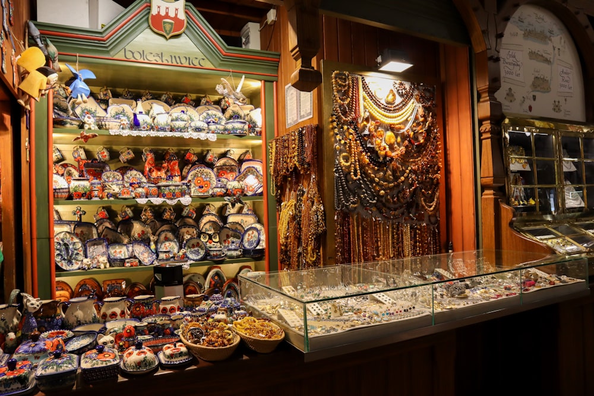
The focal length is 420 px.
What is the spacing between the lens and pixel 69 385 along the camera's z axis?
1363 mm

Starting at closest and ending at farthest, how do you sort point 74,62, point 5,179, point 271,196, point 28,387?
point 28,387
point 5,179
point 74,62
point 271,196

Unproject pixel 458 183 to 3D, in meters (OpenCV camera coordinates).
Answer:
(1.30, -0.12, 3.40)

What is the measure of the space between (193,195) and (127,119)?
30.6 inches

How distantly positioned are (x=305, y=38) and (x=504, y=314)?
1732 mm

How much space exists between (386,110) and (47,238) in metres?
2.62

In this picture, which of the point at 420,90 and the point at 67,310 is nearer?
the point at 67,310

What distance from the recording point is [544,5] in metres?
3.62

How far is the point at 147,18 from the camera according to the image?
3146 millimetres

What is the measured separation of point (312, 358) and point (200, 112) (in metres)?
2.62

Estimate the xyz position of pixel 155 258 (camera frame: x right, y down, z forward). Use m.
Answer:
(-1.11, 0.47, 3.31)

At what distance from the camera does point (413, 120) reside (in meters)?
3.46

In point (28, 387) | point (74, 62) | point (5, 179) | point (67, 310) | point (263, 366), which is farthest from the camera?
point (74, 62)

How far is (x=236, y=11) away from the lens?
4.06 metres

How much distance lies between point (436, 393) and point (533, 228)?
5.80 ft

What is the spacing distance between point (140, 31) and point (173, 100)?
0.70 m

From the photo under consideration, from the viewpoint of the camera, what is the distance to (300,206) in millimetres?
3166

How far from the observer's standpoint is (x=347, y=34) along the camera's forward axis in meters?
3.19

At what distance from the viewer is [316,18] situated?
221 centimetres

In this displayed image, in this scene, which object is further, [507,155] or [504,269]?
[507,155]

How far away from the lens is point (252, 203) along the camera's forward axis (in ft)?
12.5

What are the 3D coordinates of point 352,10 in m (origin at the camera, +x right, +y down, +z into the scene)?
(0.33, -1.11, 2.51)
